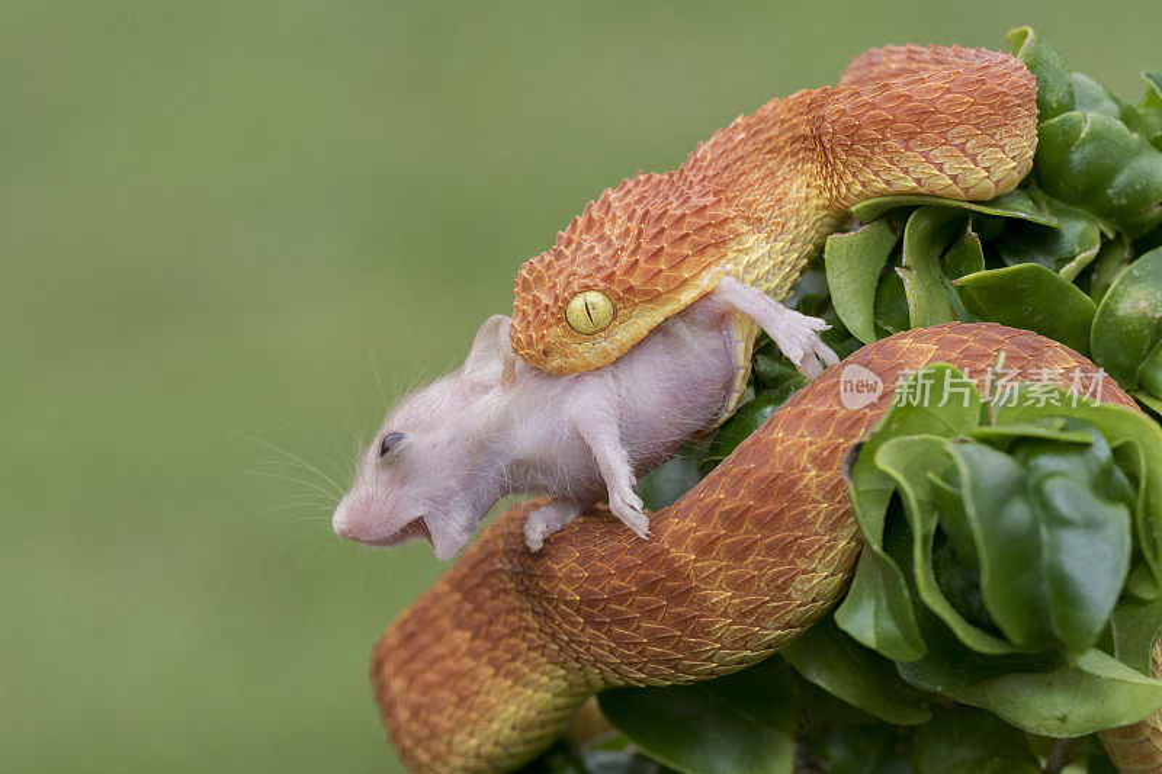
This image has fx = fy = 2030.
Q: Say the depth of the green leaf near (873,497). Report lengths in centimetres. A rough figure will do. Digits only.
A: 19
